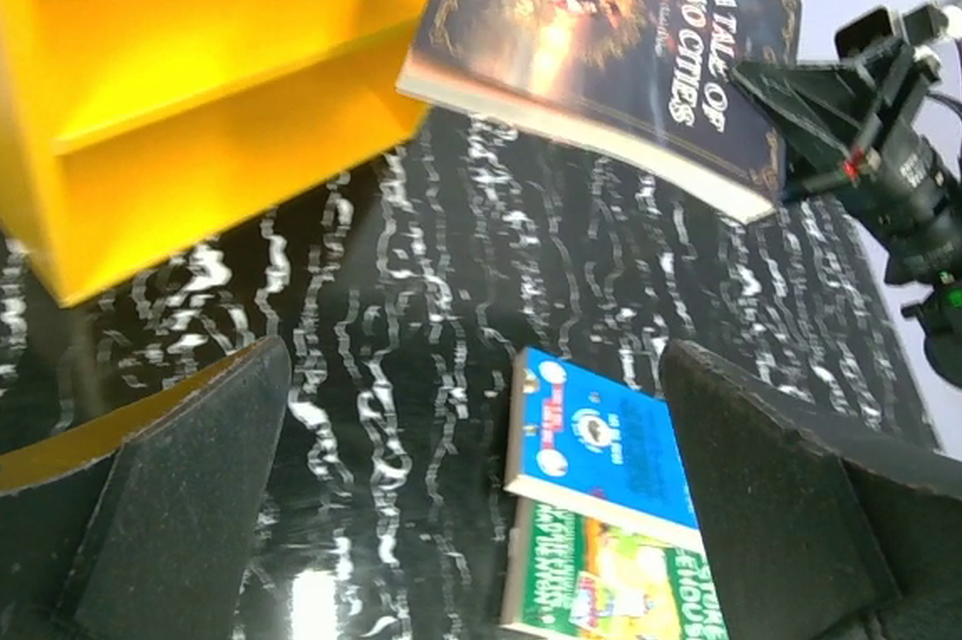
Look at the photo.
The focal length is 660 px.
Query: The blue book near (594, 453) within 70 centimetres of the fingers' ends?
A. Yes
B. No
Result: A. Yes
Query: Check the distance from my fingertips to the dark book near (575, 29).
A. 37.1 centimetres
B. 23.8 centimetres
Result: B. 23.8 centimetres
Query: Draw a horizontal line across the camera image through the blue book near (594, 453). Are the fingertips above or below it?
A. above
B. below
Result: A. above
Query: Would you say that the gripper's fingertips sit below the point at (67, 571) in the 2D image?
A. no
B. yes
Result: A. no
